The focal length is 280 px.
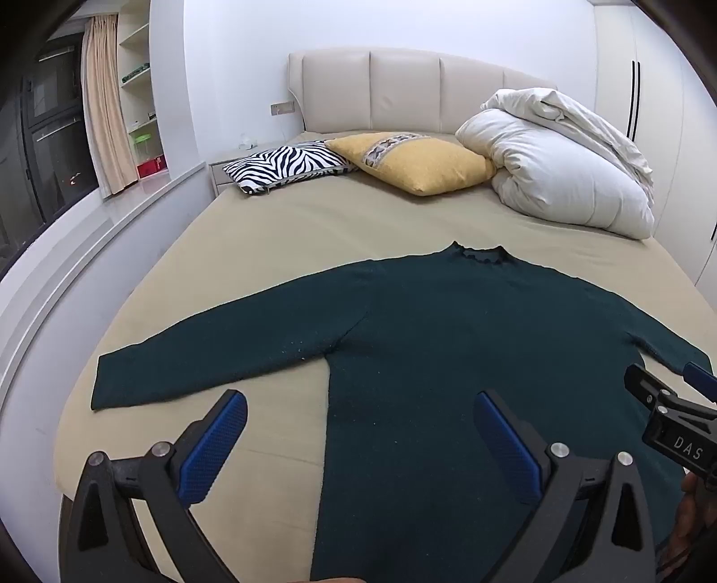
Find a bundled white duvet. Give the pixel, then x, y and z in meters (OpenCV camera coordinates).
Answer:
(564, 170), at (0.528, -0.360, 0.493)

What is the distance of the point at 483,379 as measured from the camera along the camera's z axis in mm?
282

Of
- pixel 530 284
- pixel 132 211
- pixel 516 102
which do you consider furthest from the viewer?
pixel 132 211

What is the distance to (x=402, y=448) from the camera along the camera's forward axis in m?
0.232

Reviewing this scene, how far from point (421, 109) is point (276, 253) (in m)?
1.676

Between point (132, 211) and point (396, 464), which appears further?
point (132, 211)

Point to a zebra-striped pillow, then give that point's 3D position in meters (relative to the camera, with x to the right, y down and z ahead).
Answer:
(287,165), at (-0.217, -0.433, 0.722)

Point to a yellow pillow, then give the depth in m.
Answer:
[416,162], 0.628 m

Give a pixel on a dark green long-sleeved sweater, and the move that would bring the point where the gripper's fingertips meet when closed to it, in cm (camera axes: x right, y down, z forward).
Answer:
[448,323], offset (11.4, -1.8, 21.0)

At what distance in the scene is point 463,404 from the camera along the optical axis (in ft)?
0.863

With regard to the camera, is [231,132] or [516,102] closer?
[516,102]

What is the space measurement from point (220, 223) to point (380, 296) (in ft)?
1.523

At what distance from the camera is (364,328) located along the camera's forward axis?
330 mm

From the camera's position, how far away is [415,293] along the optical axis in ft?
1.260

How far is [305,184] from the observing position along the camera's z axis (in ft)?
2.475

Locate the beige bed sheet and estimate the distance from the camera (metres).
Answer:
(278, 233), 0.529 metres

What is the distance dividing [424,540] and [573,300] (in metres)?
0.442

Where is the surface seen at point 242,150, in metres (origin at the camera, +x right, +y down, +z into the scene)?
(-0.912, -1.248, 1.738)

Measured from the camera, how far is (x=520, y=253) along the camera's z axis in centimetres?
48.5

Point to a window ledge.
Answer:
(112,224)

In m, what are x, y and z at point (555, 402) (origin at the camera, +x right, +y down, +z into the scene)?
(0.230, 0.107, 0.250)

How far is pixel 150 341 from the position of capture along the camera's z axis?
301mm

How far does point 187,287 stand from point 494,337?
0.488 meters
